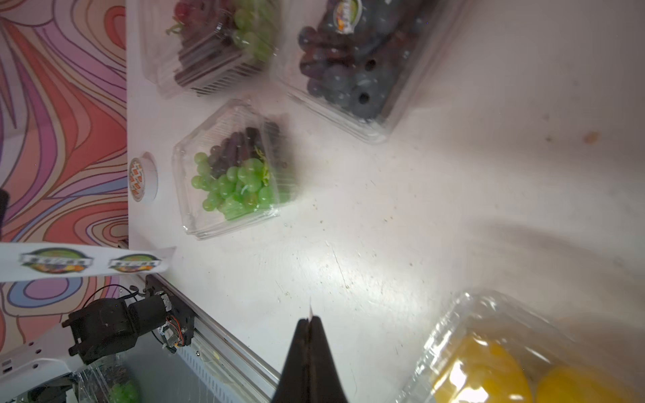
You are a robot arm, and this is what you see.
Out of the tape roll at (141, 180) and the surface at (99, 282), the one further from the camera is the surface at (99, 282).
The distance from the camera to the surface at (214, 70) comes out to 0.304 m.
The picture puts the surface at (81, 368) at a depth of 0.379 m.
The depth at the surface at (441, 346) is 0.207 m.
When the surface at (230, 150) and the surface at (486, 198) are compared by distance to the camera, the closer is the surface at (486, 198).
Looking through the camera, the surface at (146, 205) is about 0.545 m away.
